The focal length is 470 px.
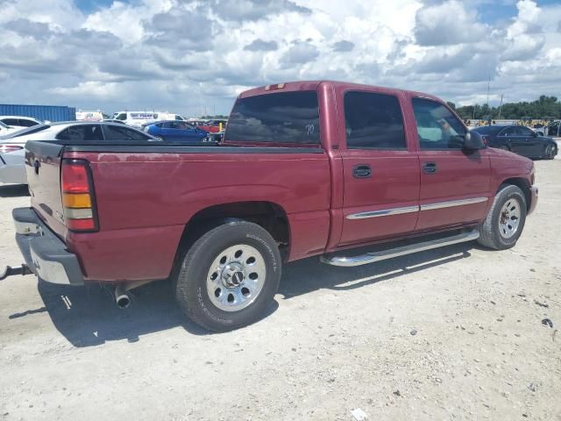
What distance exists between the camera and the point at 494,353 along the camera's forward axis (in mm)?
3383

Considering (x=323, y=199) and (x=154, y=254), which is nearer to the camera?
(x=154, y=254)

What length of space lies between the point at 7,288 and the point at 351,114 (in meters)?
3.62

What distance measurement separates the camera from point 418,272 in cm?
516

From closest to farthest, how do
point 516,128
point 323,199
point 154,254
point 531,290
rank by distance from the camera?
point 154,254 → point 323,199 → point 531,290 → point 516,128

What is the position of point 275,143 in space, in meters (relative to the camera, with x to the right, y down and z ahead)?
(-0.05, -0.65, 4.56)

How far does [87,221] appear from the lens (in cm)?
294

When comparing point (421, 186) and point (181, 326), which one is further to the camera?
point (421, 186)

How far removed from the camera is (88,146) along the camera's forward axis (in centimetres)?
303

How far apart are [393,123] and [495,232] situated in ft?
7.47

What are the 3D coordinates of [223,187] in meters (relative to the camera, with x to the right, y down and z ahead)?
(-0.41, -0.17, 3.38)

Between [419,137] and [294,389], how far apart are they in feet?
9.69

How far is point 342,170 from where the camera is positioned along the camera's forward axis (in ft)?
13.1

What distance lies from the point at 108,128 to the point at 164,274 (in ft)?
23.1

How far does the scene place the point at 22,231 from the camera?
3.87m

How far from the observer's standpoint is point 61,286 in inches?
178

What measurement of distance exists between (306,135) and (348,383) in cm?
219

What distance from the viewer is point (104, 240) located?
9.87 ft

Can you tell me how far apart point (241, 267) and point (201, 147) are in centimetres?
97

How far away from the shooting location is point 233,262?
3.61 m

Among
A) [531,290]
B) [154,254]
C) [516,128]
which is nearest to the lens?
[154,254]

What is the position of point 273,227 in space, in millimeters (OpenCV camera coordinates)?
(-58, 150, 4129)

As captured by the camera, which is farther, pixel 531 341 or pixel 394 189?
pixel 394 189
